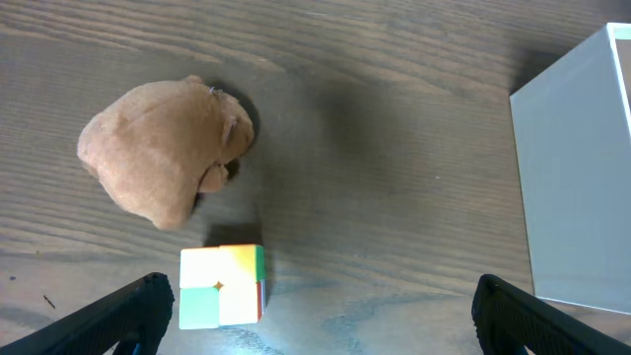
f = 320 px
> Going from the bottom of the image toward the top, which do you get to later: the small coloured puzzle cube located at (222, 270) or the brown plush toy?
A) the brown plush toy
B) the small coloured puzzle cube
A)
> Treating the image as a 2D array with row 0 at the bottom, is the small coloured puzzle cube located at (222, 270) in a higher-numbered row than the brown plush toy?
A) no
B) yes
A)
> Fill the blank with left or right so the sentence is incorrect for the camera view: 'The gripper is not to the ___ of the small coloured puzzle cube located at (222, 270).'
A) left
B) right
B)
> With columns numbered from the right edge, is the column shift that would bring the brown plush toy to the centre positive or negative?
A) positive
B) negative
B)
